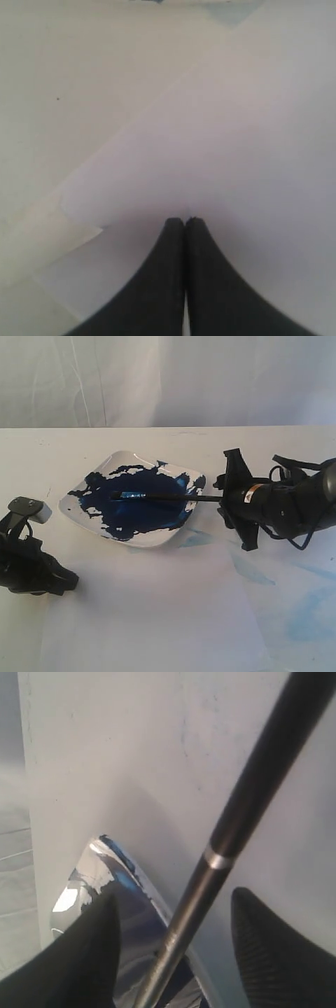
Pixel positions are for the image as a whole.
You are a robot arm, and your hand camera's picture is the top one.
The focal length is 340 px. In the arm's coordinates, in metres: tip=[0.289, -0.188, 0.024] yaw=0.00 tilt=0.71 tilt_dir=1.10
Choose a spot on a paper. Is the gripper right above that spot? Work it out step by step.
Paper: at (271, 140)
Going straight down, the gripper lands at: (170, 244)
Error right in the picture ≈ 0.050 m
Error up in the picture ≈ 0.047 m
Picture right, in the arm's axes = (cos(yaw), sin(yaw)) = (cos(0.00), sin(0.00)) = (1.000, 0.000)
Picture up, in the arm's axes = (-sin(yaw), cos(yaw)) = (0.000, 1.000)
Move = error right × picture right + error up × picture up = 0.050 × (1.000, 0.000) + 0.047 × (0.000, 1.000) = (0.050, 0.047) m
Target = tip + move = (0.289, -0.188) + (0.050, 0.047) = (0.339, -0.141) m
Length of the move = √(0.050² + 0.047²) = 0.069 m
Lined up (within 0.02 m)? 0.069 ≥ 0.02, so no
